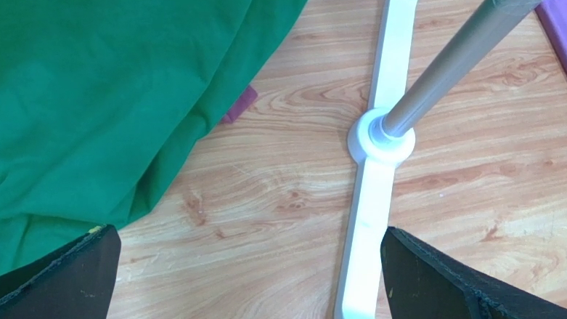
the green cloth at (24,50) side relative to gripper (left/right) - Left
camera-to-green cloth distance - 30.0 cm
